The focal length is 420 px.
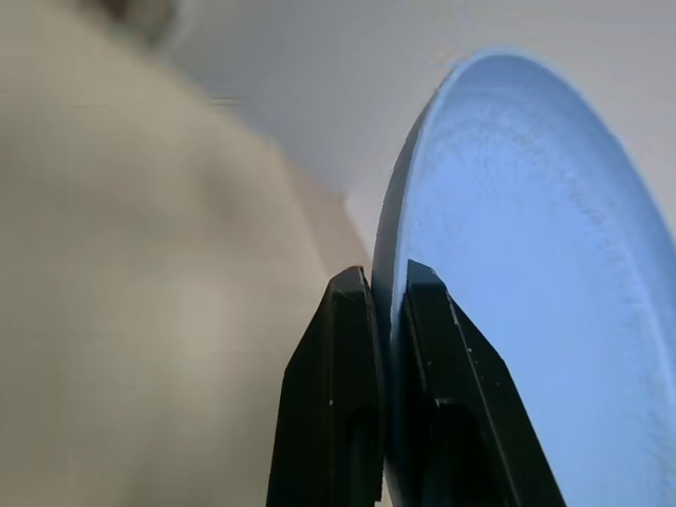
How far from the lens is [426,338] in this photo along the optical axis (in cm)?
6.7

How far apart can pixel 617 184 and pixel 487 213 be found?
85mm

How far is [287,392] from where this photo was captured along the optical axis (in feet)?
0.206

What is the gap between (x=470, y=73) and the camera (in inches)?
5.08

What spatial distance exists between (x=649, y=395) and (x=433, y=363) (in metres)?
0.175

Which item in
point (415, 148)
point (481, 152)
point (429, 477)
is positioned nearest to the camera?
point (429, 477)

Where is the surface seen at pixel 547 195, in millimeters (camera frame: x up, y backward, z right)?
(24, -172, 89)

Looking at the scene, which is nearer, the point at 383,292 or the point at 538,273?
the point at 383,292

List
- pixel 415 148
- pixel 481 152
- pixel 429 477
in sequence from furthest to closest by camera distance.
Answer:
1. pixel 481 152
2. pixel 415 148
3. pixel 429 477

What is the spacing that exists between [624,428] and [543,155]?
117 mm

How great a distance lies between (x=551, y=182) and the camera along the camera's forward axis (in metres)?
0.174

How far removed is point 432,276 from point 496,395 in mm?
24

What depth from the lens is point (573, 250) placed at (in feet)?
0.590

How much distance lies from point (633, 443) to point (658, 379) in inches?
1.32

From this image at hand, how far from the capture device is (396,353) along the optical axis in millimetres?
71

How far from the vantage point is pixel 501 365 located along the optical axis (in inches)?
2.57

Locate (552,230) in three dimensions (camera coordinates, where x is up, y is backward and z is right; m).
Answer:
(0.009, -0.172, 0.092)

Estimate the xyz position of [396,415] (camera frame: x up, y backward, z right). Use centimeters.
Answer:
(-2.7, -6.8, 1.1)

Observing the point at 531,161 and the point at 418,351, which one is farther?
the point at 531,161

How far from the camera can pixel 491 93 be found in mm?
141

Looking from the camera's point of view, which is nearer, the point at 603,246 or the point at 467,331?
the point at 467,331

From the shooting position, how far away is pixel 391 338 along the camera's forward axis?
0.072 m
